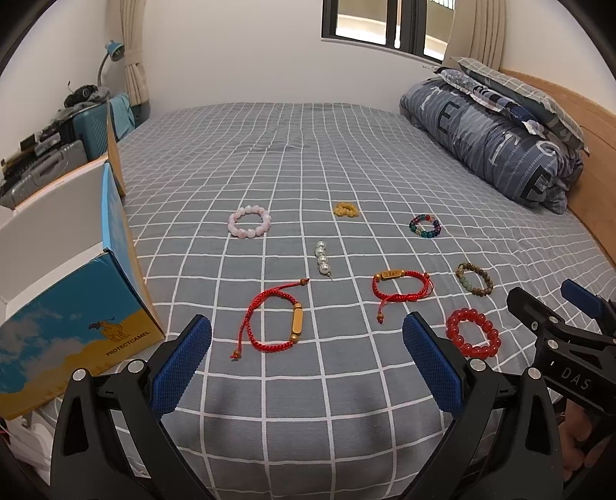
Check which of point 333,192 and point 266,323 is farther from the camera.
Point 333,192, by depth.
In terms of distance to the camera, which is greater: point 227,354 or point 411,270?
My answer is point 411,270.
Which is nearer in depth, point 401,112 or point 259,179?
It looks like point 259,179 is nearer.
